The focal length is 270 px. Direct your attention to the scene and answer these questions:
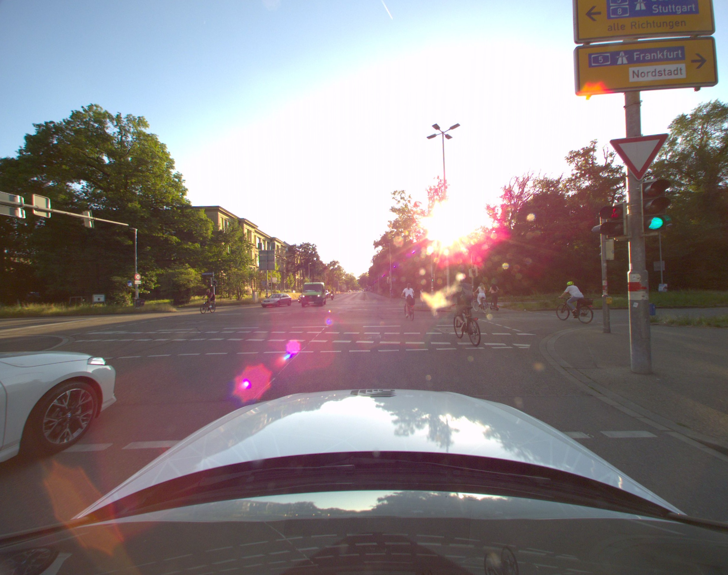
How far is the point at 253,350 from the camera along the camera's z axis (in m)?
7.09

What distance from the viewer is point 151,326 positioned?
1328 cm

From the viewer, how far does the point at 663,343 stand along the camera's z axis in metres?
6.67

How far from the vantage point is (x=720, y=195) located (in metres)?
30.8

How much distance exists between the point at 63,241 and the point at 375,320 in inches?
1541

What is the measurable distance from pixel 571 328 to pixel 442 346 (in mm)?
5694

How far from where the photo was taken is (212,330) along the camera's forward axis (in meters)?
11.4

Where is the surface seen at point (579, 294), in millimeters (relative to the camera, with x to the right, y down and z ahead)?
(8532, 327, 11030)

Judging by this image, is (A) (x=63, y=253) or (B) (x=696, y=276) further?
(B) (x=696, y=276)

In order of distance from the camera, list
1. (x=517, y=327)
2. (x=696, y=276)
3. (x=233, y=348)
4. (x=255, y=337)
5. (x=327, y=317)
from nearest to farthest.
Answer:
(x=233, y=348) < (x=255, y=337) < (x=517, y=327) < (x=327, y=317) < (x=696, y=276)

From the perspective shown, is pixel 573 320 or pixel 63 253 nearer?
pixel 573 320

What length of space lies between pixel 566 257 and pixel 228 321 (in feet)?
114

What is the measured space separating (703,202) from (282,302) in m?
49.5

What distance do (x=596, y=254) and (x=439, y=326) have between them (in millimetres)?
31336

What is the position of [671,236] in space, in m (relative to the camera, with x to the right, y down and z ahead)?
(36.83, -5.90, 33.13)

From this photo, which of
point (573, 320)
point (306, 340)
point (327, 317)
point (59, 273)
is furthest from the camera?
point (59, 273)

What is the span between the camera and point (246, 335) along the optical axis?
9.55 metres

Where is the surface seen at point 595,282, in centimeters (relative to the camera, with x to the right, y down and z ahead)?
(2927, -41, 3526)

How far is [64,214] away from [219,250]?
24663 mm

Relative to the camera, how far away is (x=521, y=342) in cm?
754

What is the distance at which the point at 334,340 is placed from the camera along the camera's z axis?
26.7ft

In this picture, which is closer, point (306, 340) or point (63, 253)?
point (306, 340)

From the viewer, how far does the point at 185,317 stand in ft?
56.5
